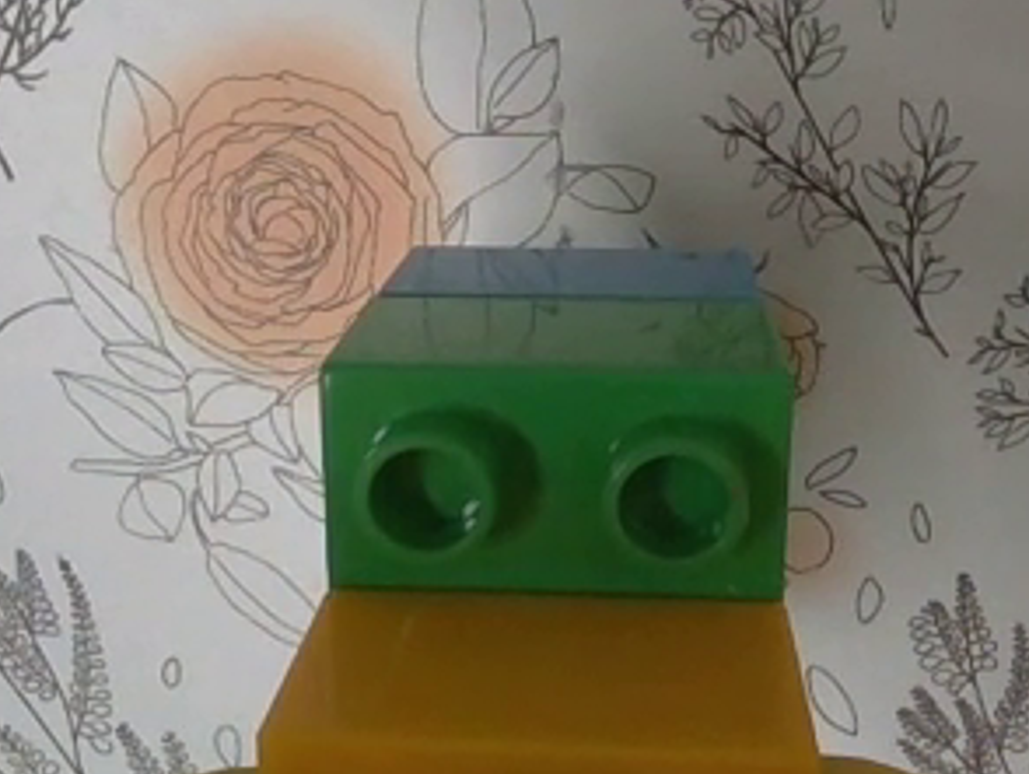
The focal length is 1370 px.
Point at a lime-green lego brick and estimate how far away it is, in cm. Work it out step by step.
Pixel: (512, 443)
Edge pixels: (322, 441), (787, 451)
Apparent size = √((787 − 322)² + (451 − 441)²) = 465 px
Real size ≈ 3.1 cm
Depth = focal length × real size ÷ apparent size = 1370 × 3.1 ÷ 465 = 9.1 cm
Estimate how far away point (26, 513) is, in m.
0.18
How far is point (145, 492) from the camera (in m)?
0.18
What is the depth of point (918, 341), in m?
0.17
